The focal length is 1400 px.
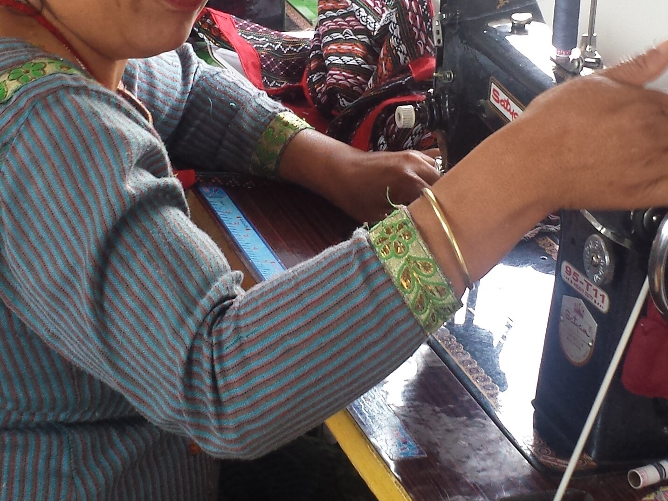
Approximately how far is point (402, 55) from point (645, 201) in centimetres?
82

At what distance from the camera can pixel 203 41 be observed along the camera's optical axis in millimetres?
1734

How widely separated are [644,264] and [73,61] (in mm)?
489

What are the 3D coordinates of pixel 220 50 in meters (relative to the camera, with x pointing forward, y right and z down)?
(1.83, -0.15, -0.26)

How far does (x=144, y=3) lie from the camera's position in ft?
4.00

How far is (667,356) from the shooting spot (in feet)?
3.56

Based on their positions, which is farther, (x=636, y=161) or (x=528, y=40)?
(x=528, y=40)

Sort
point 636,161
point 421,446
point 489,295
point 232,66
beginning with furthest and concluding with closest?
1. point 232,66
2. point 489,295
3. point 421,446
4. point 636,161

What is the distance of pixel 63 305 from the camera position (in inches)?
39.9

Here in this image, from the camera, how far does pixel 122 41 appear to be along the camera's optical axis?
1.24 meters

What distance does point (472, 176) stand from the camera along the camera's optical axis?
0.98m

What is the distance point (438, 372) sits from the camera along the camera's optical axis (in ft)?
4.17

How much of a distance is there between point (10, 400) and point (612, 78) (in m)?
0.55

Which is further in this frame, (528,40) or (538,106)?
(528,40)

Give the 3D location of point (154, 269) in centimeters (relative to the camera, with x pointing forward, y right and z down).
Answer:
(98, -12, 1)

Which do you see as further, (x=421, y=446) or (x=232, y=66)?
(x=232, y=66)

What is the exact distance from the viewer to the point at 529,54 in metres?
1.37

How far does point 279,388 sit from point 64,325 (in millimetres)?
176

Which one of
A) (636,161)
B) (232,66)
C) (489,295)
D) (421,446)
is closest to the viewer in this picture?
(636,161)

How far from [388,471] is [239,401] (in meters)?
0.19

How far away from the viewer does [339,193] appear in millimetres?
1546

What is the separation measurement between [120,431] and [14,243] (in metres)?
0.26

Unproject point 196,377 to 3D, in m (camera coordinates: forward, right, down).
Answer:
(0.97, -0.09, 0.09)
